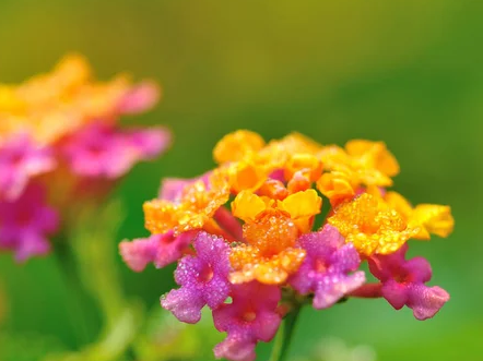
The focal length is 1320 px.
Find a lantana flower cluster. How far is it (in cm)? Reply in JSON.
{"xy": [286, 235], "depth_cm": 12.1}
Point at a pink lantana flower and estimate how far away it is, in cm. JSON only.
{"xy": [408, 284], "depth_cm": 12.3}
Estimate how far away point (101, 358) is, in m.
0.155
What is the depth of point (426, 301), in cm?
12.1
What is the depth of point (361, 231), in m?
0.122
